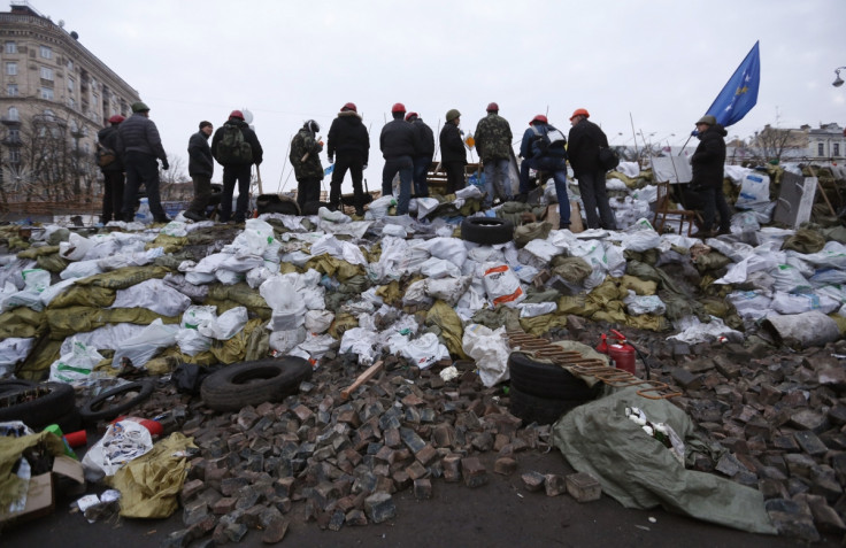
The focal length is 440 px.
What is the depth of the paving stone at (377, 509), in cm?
239.2
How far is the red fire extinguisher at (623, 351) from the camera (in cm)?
338.5
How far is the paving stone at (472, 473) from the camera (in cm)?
259.6
